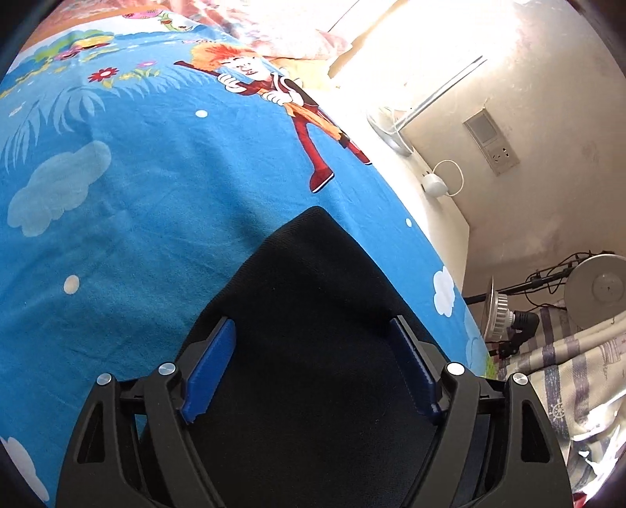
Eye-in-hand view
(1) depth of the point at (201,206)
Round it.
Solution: 15 centimeters
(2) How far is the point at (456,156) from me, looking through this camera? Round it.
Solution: 54 centimeters
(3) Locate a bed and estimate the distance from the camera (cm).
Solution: (117,219), 11 centimeters
